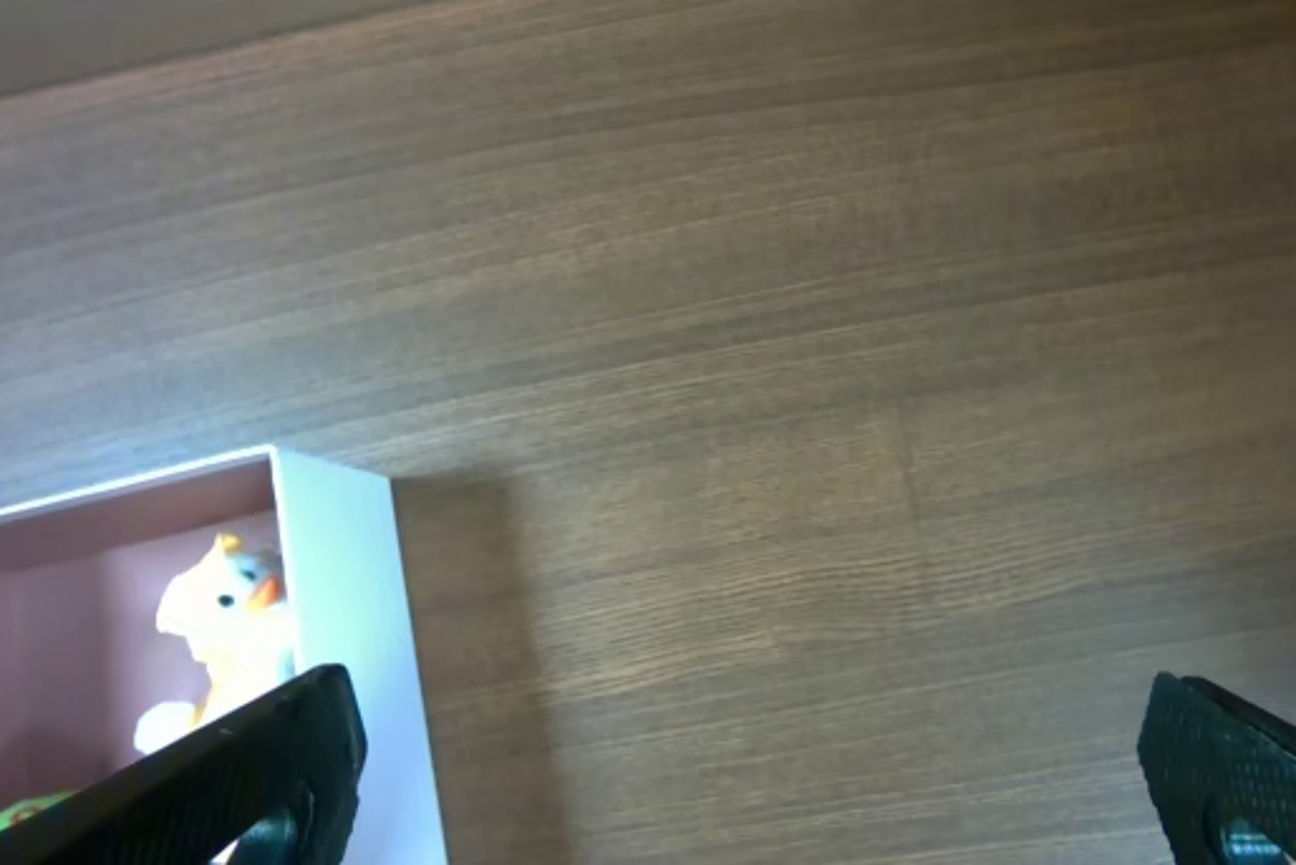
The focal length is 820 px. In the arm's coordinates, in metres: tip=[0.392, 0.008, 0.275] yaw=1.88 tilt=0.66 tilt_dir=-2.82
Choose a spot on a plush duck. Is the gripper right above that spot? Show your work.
Plush duck: pixel (228, 611)
Where the gripper would land: (777, 632)
Gap right in the picture ≈ -0.230 m
Gap up in the picture ≈ 0.007 m
Picture right, in the arm's axes = (cos(yaw), sin(yaw)) = (cos(1.88), sin(1.88)) = (-0.304, 0.953)
Picture up, in the arm's axes = (-sin(yaw), cos(yaw)) = (-0.953, -0.304)
Move = gap right * picture right + gap up * picture up = -0.230 * (-0.304, 0.953) + 0.007 * (-0.953, -0.304) = (0.063, -0.221) m
Target = tip + move = (0.392, 0.008) + (0.063, -0.221) = (0.455, -0.213) m
Distance to move = sqrt(0.063^2 + (-0.221)^2) = 0.230 m
Lined up (within 0.02 m)? 0.230 >= 0.02, so no
